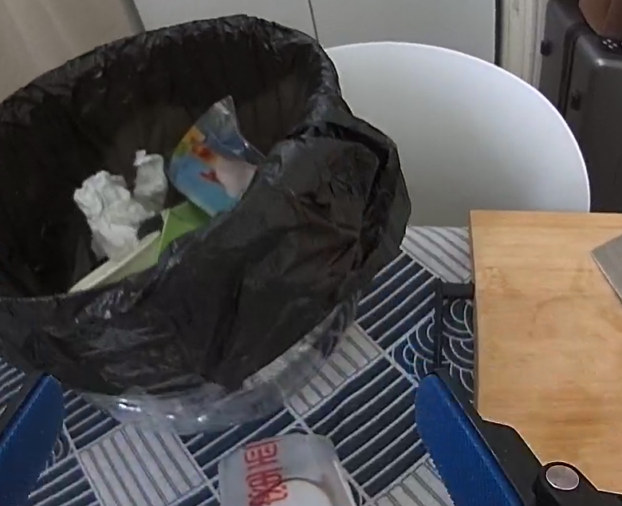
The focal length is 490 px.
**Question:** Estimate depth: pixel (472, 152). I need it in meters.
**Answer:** 0.457

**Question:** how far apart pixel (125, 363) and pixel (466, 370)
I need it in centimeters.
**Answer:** 22.7

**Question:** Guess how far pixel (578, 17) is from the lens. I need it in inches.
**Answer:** 30.6

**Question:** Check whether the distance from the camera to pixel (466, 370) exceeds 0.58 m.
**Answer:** Nope

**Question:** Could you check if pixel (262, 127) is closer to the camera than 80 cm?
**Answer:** Yep

